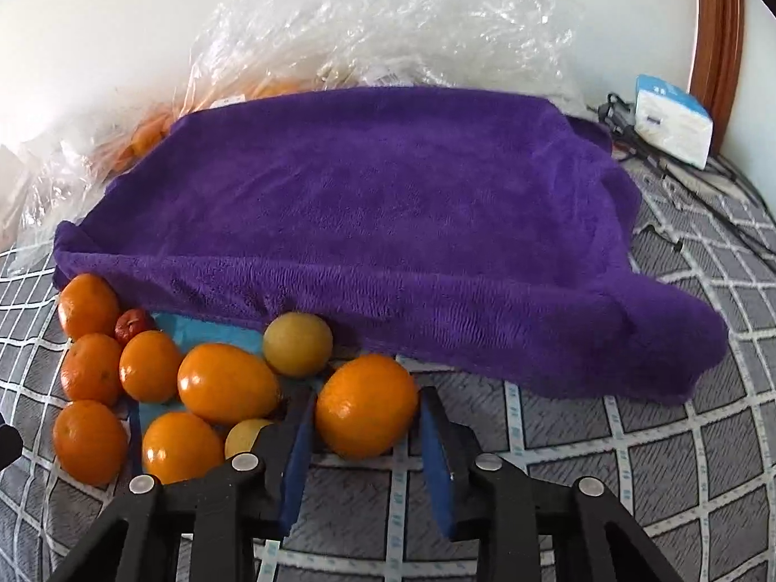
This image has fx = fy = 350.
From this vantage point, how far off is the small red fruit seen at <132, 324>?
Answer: ~0.146 metres
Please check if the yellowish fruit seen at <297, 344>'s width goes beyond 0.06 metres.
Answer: no
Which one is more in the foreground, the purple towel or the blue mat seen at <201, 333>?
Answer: the blue mat
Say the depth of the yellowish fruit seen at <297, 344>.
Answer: ~0.125 metres
